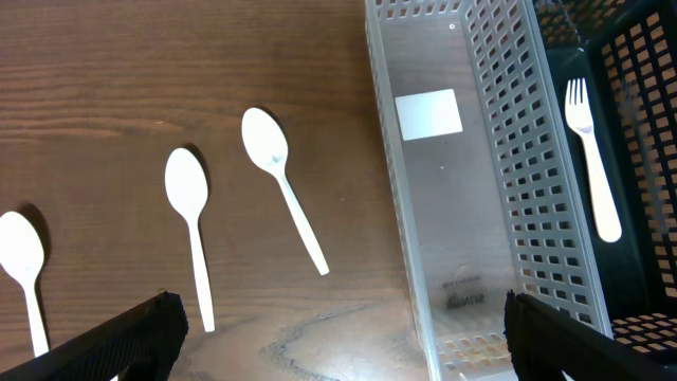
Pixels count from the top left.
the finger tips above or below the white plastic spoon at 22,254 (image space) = below
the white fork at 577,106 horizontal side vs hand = right
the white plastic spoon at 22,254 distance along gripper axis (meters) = 0.179
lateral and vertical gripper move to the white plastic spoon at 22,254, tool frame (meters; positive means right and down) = (-0.288, 0.115)
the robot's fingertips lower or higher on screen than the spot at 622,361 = higher
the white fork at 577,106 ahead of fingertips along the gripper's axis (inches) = 10.6
